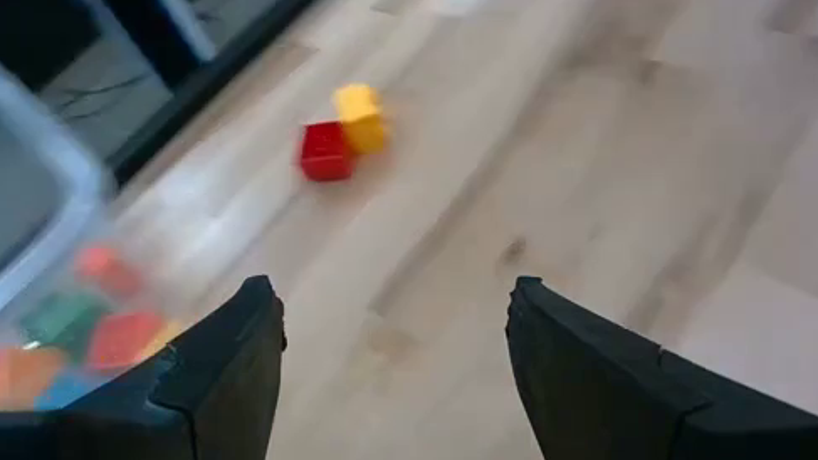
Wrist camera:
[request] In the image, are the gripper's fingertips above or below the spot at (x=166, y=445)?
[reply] In the image, the gripper's fingertips are above the spot at (x=166, y=445).
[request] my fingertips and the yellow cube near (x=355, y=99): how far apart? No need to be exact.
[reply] About 25 centimeters.
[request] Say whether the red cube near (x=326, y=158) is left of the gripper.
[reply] yes
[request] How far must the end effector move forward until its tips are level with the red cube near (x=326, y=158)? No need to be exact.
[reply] 23 centimeters more.
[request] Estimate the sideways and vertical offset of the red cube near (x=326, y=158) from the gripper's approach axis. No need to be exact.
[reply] You'd move 2 centimeters left and 3 centimeters down.
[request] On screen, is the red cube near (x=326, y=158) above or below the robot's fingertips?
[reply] In the frame, the red cube near (x=326, y=158) is above the robot's fingertips.
